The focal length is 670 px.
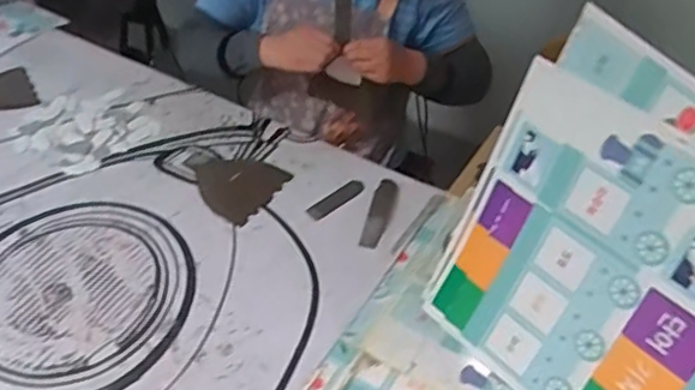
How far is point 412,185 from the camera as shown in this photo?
1.199 m

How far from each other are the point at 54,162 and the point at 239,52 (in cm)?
40.5

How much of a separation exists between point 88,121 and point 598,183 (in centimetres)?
96.8

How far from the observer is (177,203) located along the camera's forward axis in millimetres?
1154

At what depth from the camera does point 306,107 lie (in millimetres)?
1347

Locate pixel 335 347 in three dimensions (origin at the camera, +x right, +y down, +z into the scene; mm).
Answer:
(-17, 217, 952)

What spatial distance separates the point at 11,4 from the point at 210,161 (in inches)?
31.48

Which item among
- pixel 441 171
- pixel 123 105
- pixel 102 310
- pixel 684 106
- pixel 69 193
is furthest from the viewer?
pixel 441 171

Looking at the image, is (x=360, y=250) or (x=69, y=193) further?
(x=69, y=193)

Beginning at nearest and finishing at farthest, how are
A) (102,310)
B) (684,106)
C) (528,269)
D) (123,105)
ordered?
1. (684,106)
2. (528,269)
3. (102,310)
4. (123,105)

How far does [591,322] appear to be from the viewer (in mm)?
840

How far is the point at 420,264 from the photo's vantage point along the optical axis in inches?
41.88

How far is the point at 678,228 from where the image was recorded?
2.461 ft

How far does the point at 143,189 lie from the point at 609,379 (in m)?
0.801

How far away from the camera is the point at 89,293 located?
1.024 meters

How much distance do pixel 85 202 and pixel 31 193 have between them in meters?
0.112

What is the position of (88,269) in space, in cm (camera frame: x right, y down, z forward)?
(-41.3, 11.9, 106.0)

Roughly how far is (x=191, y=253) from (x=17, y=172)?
1.333ft

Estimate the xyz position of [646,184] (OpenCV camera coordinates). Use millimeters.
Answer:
(340, -12, 769)

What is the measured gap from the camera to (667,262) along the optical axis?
763 mm

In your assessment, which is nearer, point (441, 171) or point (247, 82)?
point (247, 82)

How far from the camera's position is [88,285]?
1.040 m

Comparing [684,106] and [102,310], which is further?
[102,310]
